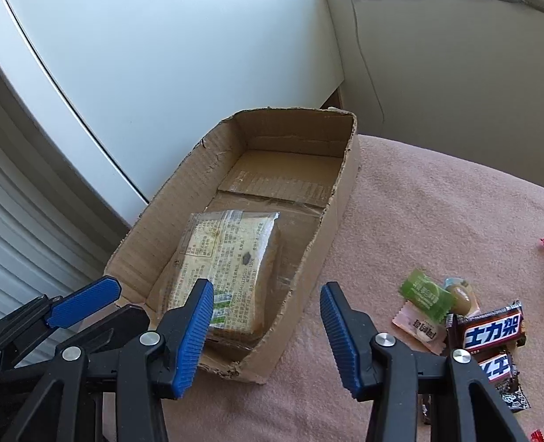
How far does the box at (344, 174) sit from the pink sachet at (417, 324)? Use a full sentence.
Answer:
A string stretched from the pink sachet at (417, 324) to the box at (344, 174) would measure 13.5 cm.
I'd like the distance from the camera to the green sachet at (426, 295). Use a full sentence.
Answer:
From the lens, the green sachet at (426, 295) is about 17.8 cm away.
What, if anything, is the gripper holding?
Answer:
The gripper isn't holding anything.
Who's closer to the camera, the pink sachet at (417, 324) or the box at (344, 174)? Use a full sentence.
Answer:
Of the box at (344, 174) and the pink sachet at (417, 324), the one nearer the lens is the pink sachet.
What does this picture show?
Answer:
A black gripper with blue fingertips is above a pinkish surface, with a brown open container holding a clear-wrapped item and a group of small colourful packets to the right.
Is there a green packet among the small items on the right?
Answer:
Yes, there is a green packet among them.
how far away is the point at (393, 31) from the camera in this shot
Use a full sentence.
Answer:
The depth of the point at (393, 31) is 47.5 cm.
